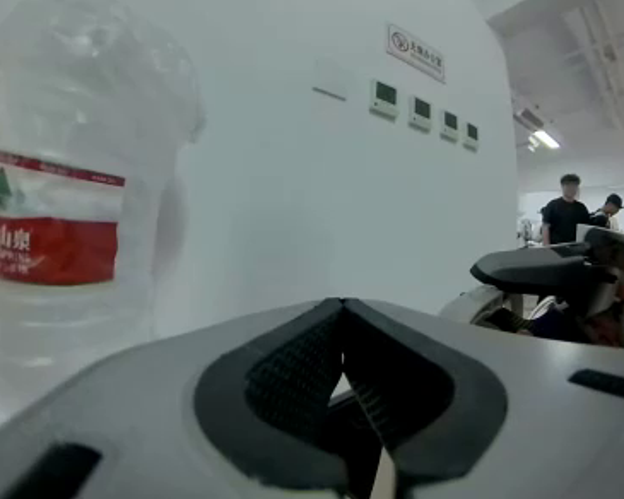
### For this image, determine the depth of point [284, 106].
~42.8 cm.

### Do you think point [556, 79] or point [469, 130] is closer to the camera?
Point [469, 130].

### Is point [252, 216] more than 100 cm from where the picture was taken?
Nope.

### Report the depth value at point [523, 58].
~201.7 cm.

### please estimate depth for point [192, 214]
~40.3 cm.

### Point [284, 106] and point [252, 216]: distance?
~21.3 cm.

### From the viewpoint of this shot, is point [565, 89] under 500 cm away?
Yep.

### Not the pixel distance, the real one: how far is point [192, 214] from point [565, 89]?
~485.9 cm.

